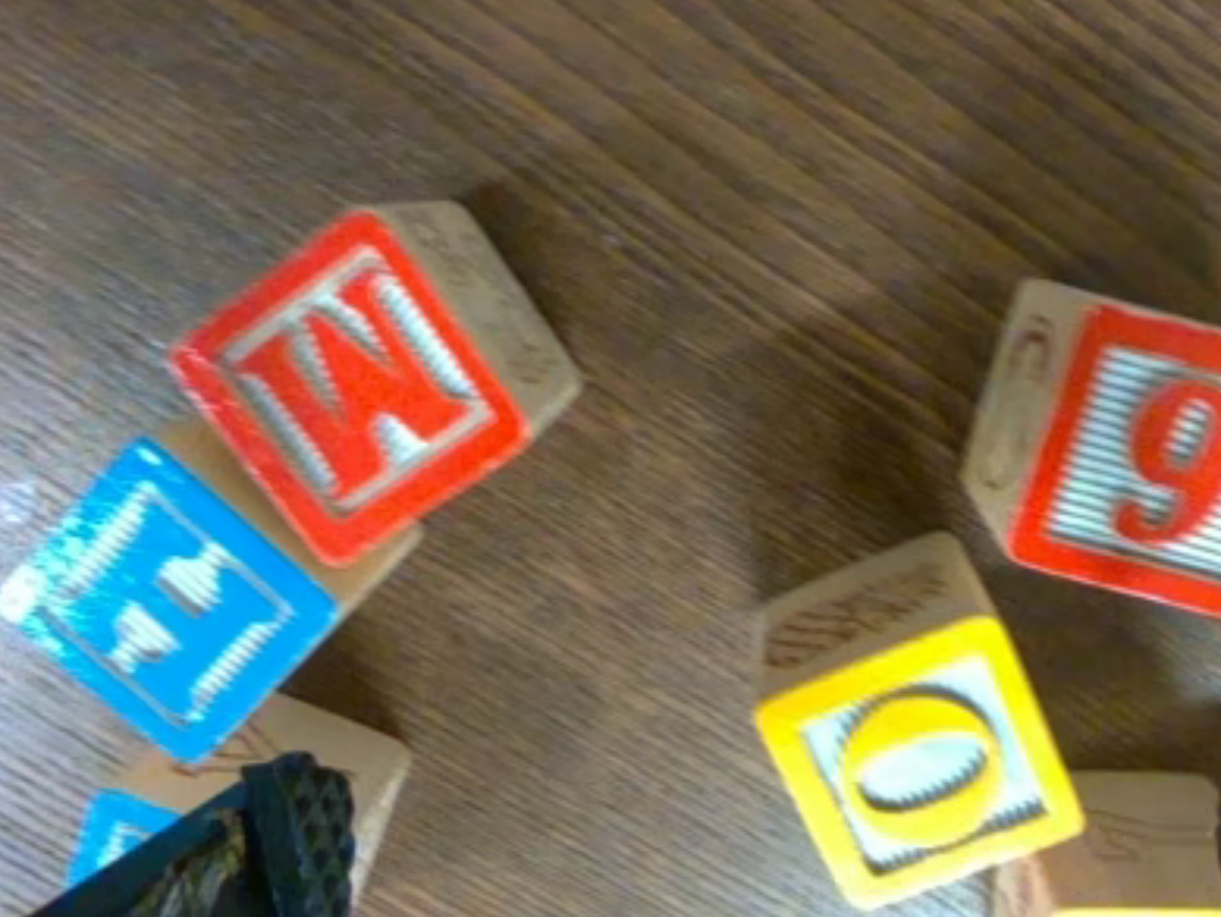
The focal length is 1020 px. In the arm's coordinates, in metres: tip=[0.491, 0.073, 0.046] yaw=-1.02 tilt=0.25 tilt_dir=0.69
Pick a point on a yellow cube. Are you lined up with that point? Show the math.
Yellow cube: pixel (1109, 902)
Spot straight below the gripper: (751, 681)
Error right in the image: about 0.044 m
Error up in the image: about -0.027 m
Image right, in the arm's axes = (cos(yaw), sin(yaw)) = (cos(-1.02), sin(-1.02)) = (0.523, -0.852)
Image up, in the arm's axes = (-sin(yaw), cos(yaw)) = (0.852, 0.523)
Move = error right * image right + error up * image up = 0.044 * (0.523, -0.852) + (-0.027) * (0.852, 0.523) = (0.000, -0.052) m
Goal = tip + move = (0.491, 0.073) + (0.000, -0.052) = (0.491, 0.021) m
Length of the move = sqrt(0.000^2 + (-0.052)^2) = 0.052 m
Lined up (within 0.02 m)? 0.052 >= 0.02, so no
